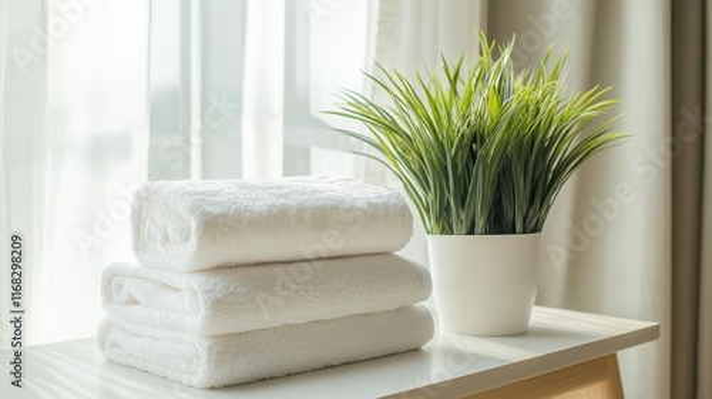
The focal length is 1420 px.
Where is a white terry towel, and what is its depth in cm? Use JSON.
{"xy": [262, 348], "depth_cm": 141.8}
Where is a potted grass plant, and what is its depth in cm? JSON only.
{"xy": [483, 171], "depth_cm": 165.7}
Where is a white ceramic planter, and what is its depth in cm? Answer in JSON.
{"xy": [484, 281], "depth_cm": 164.8}
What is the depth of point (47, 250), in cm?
171.1
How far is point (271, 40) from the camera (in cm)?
199.5
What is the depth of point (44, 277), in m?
1.713
